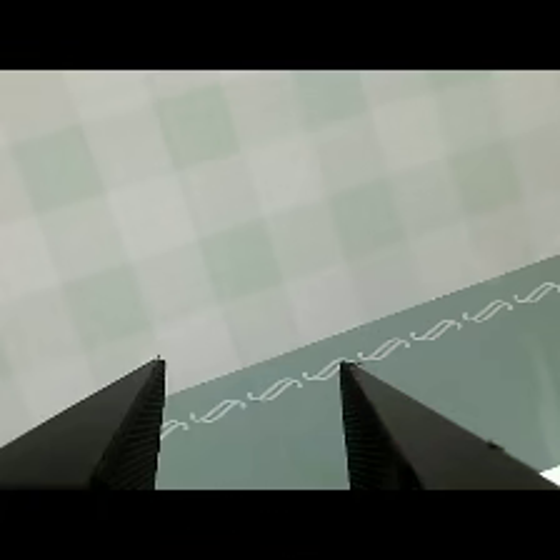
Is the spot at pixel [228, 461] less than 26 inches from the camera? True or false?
True.
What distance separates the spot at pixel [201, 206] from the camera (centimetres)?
33.5 centimetres.
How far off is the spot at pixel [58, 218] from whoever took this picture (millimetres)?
323 millimetres.
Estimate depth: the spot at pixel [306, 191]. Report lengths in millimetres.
344 millimetres.
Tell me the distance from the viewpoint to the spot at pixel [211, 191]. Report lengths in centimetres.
33.5 centimetres.
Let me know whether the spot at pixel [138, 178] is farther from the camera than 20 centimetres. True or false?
True.
